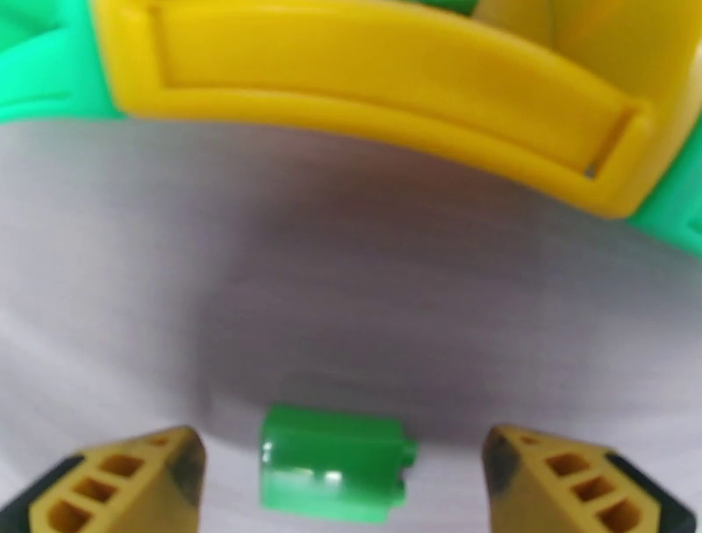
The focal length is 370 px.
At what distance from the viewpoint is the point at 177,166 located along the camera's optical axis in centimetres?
9.9

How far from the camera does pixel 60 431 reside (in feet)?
0.36

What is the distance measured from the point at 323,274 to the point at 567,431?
100 mm

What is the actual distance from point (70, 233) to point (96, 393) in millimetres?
60

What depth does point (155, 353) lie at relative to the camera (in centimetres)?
10.4

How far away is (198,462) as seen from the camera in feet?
0.28

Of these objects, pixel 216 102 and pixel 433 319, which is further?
pixel 433 319

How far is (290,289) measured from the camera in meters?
0.10

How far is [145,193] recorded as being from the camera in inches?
3.95

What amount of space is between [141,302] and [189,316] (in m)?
0.02

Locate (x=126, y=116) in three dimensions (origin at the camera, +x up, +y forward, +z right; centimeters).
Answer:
(3.7, 7.1, -5.4)

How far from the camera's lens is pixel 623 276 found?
9.5 cm

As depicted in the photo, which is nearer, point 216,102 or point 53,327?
point 216,102

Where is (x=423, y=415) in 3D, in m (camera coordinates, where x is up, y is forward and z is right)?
(-0.044, 0.102, 0.022)

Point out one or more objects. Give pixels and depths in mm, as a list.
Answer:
- yellow bin [395, 79]: 56 mm
- small green lego [333, 469]: 89 mm

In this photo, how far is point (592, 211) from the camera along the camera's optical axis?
0.07 metres

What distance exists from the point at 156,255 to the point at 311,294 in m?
0.05
